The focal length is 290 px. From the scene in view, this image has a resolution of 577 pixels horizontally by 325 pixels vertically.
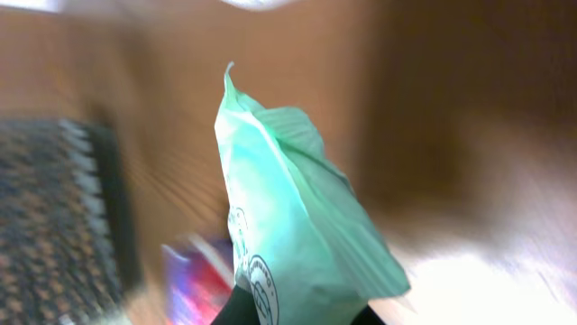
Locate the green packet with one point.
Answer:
(288,217)

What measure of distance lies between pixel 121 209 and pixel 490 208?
53.2 centimetres

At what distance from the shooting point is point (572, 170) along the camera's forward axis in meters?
0.086

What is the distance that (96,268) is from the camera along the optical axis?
47.9 centimetres

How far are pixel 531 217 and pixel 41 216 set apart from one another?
53.3 centimetres

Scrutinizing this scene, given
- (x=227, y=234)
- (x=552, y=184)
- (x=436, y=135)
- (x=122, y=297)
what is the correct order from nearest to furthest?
(x=552, y=184)
(x=436, y=135)
(x=227, y=234)
(x=122, y=297)

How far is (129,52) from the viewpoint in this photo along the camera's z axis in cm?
31.9

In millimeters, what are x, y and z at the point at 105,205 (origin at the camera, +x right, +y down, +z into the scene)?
(-294, 72, 475)

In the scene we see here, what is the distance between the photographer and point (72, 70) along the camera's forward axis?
1.815 ft

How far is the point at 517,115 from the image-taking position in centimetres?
9.3

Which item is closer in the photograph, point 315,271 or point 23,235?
point 315,271

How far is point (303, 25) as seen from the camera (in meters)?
0.145

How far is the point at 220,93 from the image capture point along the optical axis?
210 millimetres

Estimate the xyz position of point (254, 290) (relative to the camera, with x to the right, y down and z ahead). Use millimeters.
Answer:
(-7, 29, 66)

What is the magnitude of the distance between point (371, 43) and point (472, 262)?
96mm

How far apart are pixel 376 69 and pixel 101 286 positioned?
566 millimetres

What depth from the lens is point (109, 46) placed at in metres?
0.365

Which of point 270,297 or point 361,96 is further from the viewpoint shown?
point 361,96
